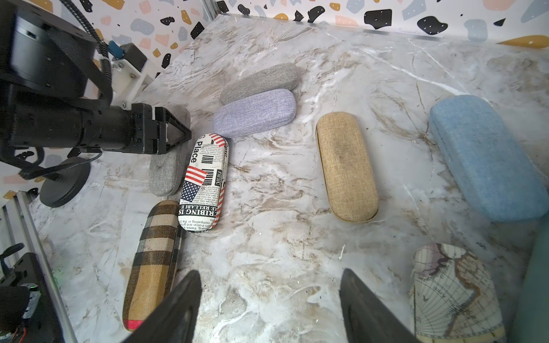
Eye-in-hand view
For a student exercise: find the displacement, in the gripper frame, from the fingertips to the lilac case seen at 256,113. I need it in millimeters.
29 mm to the left, 21 mm up, 285 mm forward
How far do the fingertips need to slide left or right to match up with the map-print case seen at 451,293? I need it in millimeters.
159 mm to the right
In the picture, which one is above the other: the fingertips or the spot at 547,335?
the fingertips
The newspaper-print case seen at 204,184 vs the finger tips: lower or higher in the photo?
higher
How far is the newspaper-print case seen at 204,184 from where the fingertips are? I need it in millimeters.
about 236 mm
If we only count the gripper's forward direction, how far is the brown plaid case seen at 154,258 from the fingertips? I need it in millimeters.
about 120 mm
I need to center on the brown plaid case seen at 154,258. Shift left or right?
left
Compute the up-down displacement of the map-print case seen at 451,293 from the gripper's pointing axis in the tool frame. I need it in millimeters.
79 mm down
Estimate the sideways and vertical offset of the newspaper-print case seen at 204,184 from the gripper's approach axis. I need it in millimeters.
106 mm to the left, 66 mm down
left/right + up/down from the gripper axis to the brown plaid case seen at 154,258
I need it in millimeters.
159 mm to the left, 127 mm down
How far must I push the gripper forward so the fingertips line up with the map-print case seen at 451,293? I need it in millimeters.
about 45 mm
